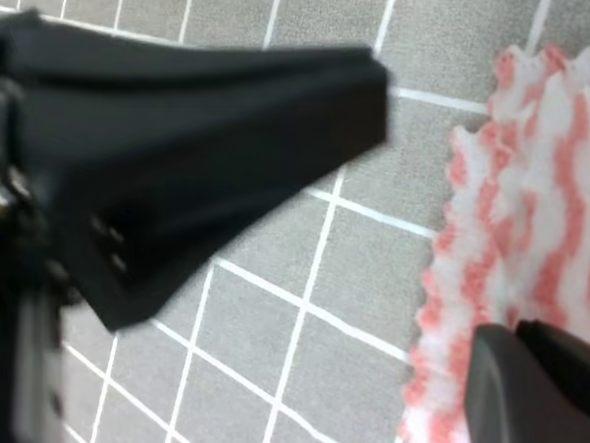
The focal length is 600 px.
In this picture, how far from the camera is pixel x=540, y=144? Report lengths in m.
About 0.162 metres.
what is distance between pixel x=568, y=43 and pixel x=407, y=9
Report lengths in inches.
Straight line: 2.0 inches.
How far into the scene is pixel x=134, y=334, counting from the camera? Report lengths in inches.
Maybe 10.5 inches.
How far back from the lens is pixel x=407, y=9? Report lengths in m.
Approximately 0.190 metres.
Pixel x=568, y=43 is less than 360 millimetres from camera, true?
yes
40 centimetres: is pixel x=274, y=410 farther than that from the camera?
no
